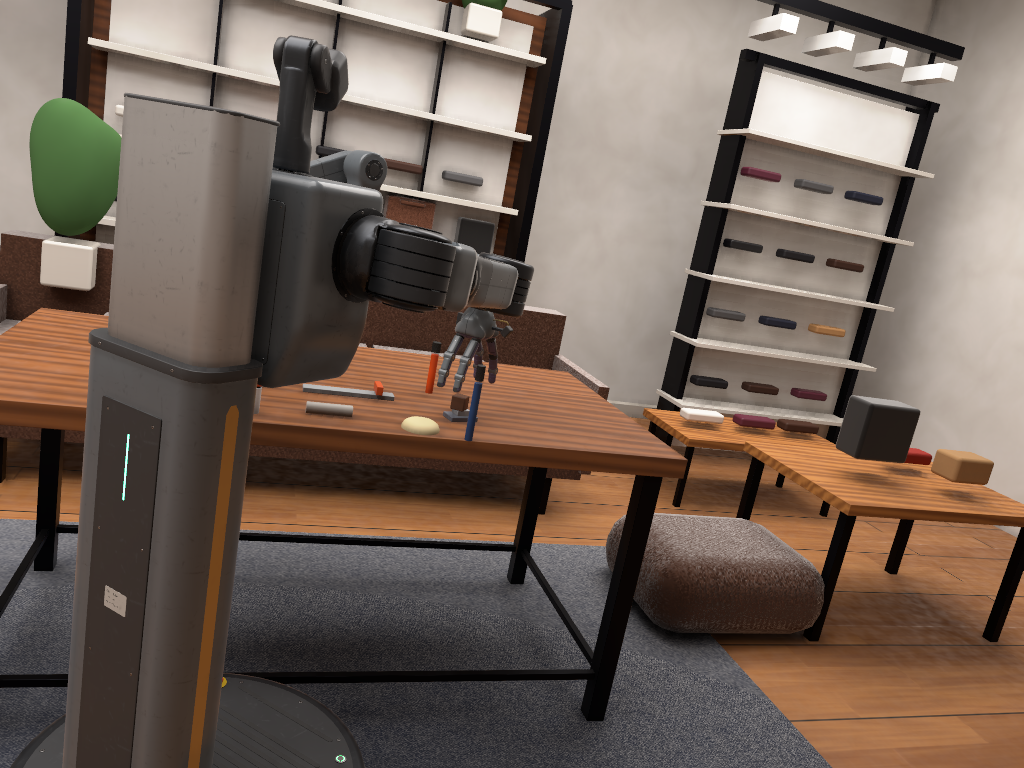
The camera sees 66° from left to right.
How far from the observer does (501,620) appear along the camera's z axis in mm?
2526

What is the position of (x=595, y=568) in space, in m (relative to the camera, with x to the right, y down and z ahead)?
(0.321, 0.709, 3.030)

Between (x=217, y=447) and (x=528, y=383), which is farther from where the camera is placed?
(x=528, y=383)

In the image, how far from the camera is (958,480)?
2952mm

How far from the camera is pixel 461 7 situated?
4.123m

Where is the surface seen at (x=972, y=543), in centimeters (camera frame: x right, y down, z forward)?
(247.7, 85.8, 424.0)

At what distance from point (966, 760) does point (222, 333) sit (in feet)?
7.887

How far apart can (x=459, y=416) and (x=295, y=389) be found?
1.306 feet

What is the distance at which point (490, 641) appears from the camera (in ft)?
7.857

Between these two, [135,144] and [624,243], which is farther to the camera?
[624,243]

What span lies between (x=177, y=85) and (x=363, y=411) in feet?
9.358

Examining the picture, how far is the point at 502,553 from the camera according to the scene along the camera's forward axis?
3.005 meters

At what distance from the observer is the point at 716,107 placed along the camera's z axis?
523.4cm

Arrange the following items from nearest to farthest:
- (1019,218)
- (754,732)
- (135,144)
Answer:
1. (135,144)
2. (754,732)
3. (1019,218)

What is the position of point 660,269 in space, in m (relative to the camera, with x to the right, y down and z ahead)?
(1.024, -0.790, 5.436)

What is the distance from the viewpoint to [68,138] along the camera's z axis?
296.1cm

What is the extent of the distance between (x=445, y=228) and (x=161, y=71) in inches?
62.52

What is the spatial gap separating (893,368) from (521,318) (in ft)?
10.263

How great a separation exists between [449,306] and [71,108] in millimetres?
2592

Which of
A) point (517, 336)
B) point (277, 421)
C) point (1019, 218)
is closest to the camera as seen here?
point (277, 421)

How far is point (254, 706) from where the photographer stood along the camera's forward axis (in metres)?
1.552

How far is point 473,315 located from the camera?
185.8 cm

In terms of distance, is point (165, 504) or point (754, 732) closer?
point (165, 504)
